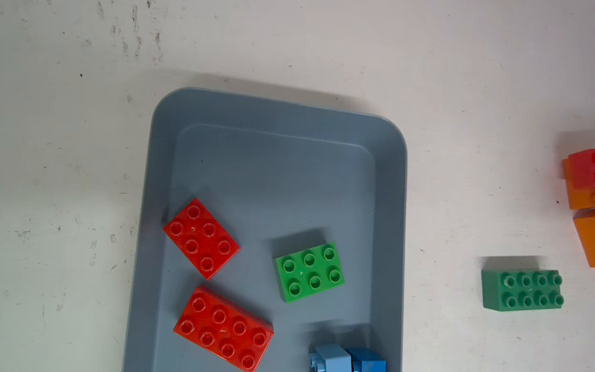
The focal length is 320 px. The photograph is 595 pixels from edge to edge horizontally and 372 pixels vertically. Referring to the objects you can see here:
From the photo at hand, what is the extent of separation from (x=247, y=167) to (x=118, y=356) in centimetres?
16.1

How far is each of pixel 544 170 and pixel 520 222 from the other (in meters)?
0.058

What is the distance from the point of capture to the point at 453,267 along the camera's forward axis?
28.2 cm

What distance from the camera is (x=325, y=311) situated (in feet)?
0.827

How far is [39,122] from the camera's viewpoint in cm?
24.4

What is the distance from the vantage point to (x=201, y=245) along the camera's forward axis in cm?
22.7

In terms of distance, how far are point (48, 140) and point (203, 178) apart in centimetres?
11.5

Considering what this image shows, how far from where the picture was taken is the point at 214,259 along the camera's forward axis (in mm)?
225

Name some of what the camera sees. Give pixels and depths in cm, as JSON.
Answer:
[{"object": "tray", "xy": [269, 171], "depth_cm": 26.6}]

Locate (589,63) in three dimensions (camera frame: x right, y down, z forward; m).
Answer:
(0.313, -0.121, 0.350)

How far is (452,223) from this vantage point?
0.947 ft

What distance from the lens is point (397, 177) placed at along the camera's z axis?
0.252 meters

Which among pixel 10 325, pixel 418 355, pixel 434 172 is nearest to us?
pixel 10 325

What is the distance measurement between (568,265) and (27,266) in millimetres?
462

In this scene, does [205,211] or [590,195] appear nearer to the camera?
[205,211]

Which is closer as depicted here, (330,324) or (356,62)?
(330,324)

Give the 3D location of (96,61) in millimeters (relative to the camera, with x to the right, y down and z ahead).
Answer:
(-157, -90, 259)

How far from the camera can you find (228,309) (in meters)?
0.219
